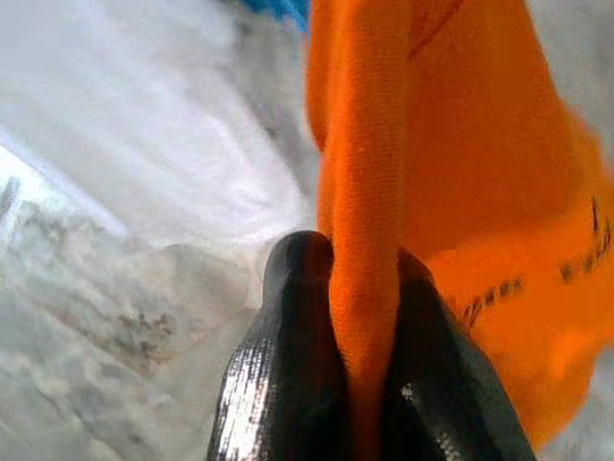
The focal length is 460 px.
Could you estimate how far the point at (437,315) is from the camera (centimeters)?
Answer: Approximately 6.5cm
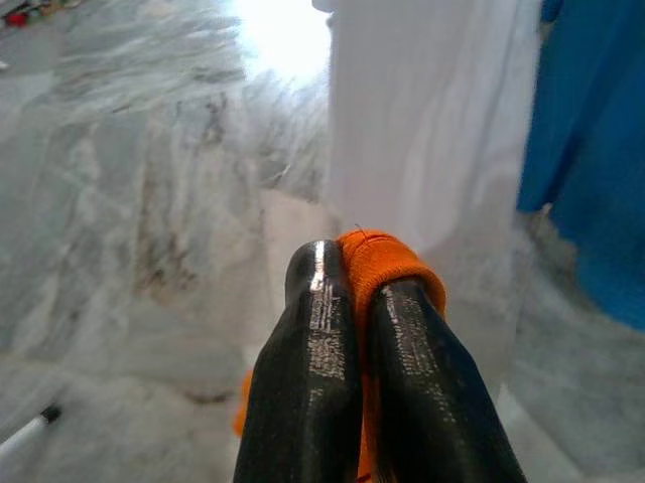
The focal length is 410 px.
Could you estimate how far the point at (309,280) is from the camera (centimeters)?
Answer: Approximately 7.8cm
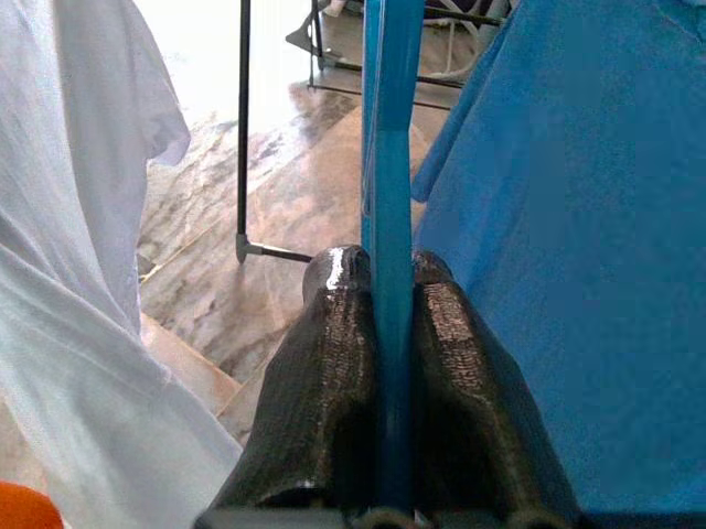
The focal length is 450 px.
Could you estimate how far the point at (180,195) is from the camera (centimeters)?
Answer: Approximately 104.9cm
